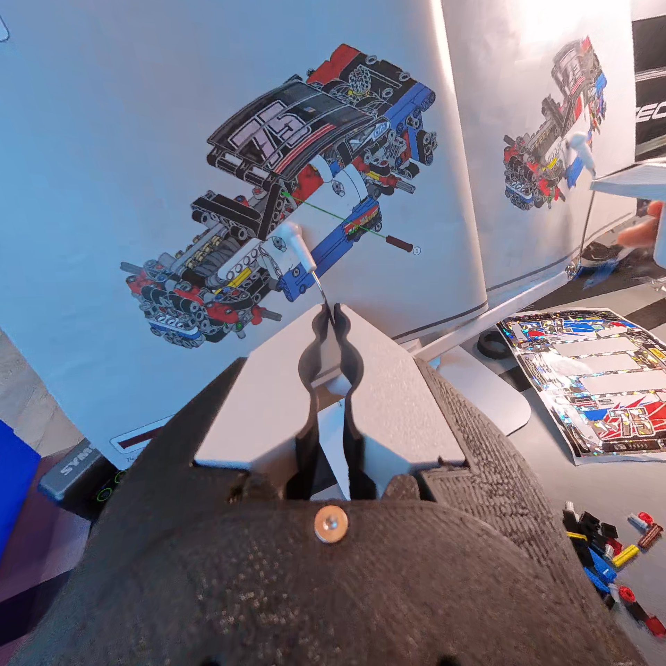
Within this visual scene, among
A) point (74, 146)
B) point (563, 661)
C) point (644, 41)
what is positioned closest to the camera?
point (563, 661)

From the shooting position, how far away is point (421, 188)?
0.473 feet

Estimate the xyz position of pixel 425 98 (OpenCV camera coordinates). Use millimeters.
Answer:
(44, -112, 134)

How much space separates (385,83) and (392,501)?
166mm

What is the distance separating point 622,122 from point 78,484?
1.894ft

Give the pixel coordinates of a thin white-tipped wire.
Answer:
(301, 248)

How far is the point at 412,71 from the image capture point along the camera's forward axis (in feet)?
0.426

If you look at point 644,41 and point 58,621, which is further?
point 644,41

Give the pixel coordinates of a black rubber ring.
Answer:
(492, 344)

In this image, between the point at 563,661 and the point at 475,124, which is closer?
the point at 563,661

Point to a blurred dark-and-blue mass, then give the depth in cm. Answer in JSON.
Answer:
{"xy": [605, 259], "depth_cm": 38.4}

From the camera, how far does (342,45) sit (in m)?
0.122

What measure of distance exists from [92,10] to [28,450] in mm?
436

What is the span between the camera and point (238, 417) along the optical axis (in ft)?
0.244

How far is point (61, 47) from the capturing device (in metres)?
0.101

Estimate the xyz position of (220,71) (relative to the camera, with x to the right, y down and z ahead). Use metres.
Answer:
(-0.047, -0.108, 0.115)

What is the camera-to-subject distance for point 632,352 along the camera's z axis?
1.045ft

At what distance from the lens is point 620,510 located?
0.756 feet

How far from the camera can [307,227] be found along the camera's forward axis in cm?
13.9

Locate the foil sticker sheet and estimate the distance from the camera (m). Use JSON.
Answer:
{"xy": [594, 382], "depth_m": 0.302}

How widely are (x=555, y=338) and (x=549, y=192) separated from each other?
0.746 ft

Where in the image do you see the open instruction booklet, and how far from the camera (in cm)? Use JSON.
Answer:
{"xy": [180, 108], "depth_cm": 11.5}
